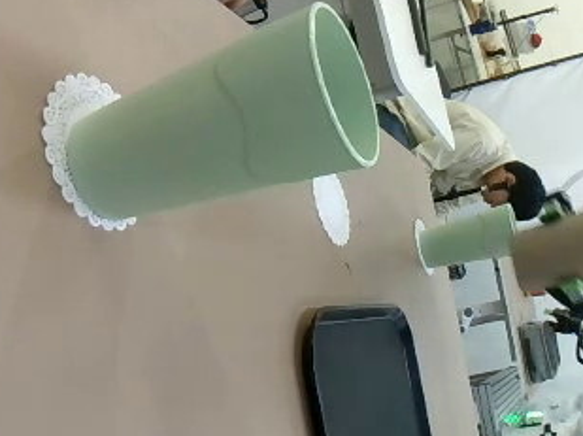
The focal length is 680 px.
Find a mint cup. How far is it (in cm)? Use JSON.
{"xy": [278, 110], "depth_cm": 30.6}
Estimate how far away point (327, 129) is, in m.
0.305
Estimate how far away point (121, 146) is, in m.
0.345
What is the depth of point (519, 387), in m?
2.591
